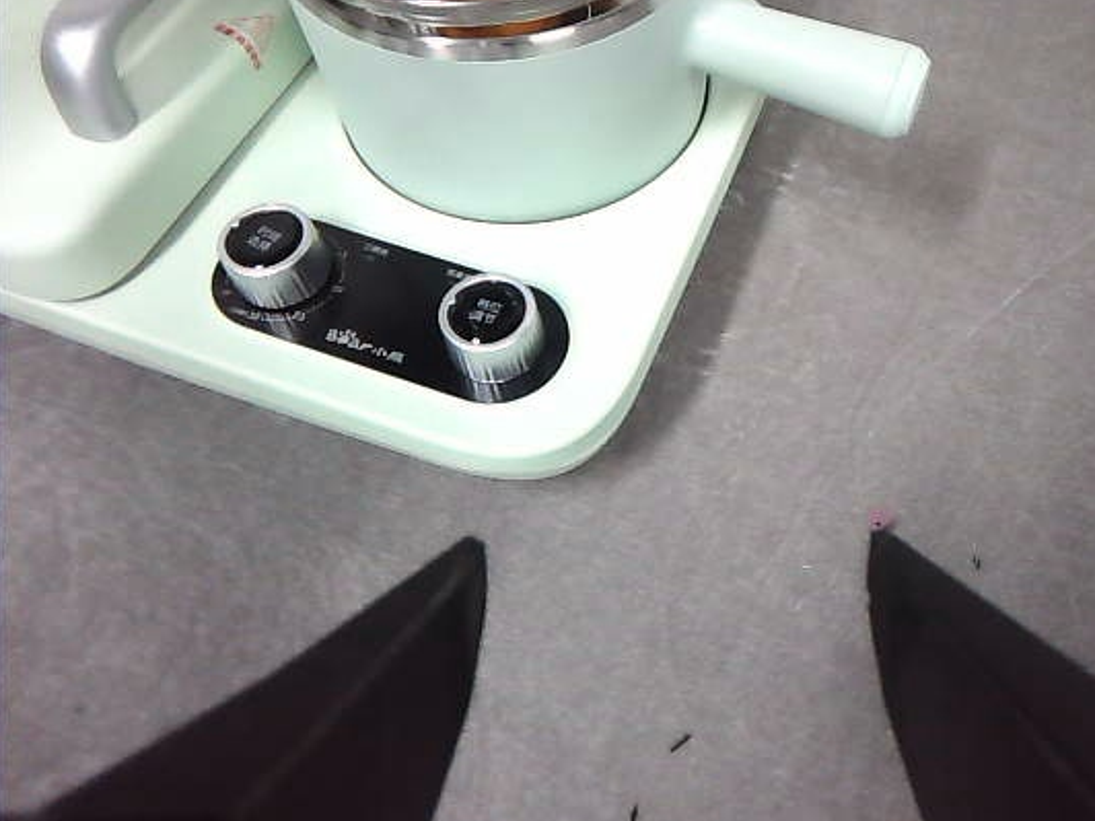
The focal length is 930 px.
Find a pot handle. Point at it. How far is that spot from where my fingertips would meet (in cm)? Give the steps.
Where the fingertips would meet: at (678, 565), depth ≈ 12.3 cm
Pot handle: at (853, 77), depth ≈ 31.1 cm
Forward = object depth − fingertip depth = 31.1 − 12.3 = 18.8 cm
Right of the fingertips ≈ 6.0 cm
Down from the fingertips ≈ -11.8 cm
Straight-line distance = √(forward² + right² + down²) = √(18.8² + 6.0² + (-11.8)²) = 23.0 cm
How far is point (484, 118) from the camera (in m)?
0.308
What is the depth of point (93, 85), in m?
0.317
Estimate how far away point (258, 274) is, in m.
0.318
